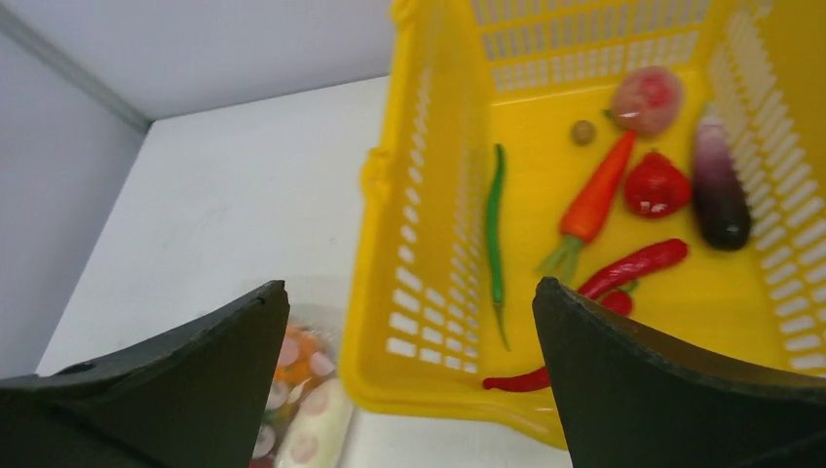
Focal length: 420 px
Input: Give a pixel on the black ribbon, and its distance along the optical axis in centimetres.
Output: No black ribbon in view.
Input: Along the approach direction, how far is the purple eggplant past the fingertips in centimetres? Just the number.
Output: 20.4
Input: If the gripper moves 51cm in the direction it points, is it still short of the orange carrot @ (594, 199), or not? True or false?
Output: False.
